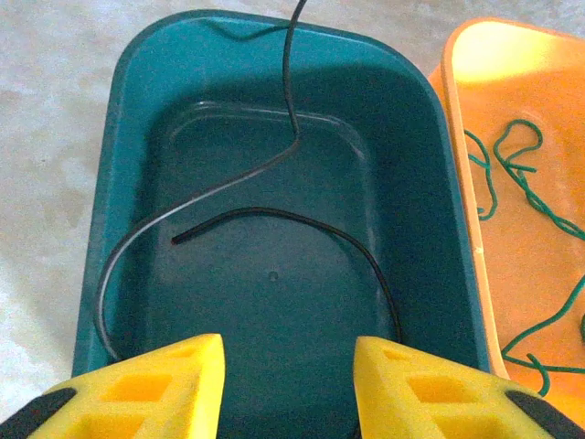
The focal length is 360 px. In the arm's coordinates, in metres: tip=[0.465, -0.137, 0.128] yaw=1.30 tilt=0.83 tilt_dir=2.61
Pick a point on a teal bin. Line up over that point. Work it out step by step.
Teal bin: pixel (110, 165)
Where the gripper would land: (232, 351)
Error right in the picture ≈ -0.060 m
Error up in the picture ≈ 0.068 m
Picture right, in the arm's axes = (cos(yaw), sin(yaw)) = (cos(1.30), sin(1.30)) = (0.267, 0.964)
Picture up, in the arm's axes = (-sin(yaw), cos(yaw)) = (-0.964, 0.267)
Move = error right * picture right + error up * picture up = -0.060 * (0.267, 0.964) + 0.068 * (-0.964, 0.267) = (-0.082, -0.040) m
New position = tip + move = (0.465, -0.137) + (-0.082, -0.040) = (0.383, -0.177) m
Distance to move = sqrt((-0.082)^2 + (-0.040)^2) = 0.091 m
Already lined up (within 0.02 m)? 0.091 >= 0.02, so no
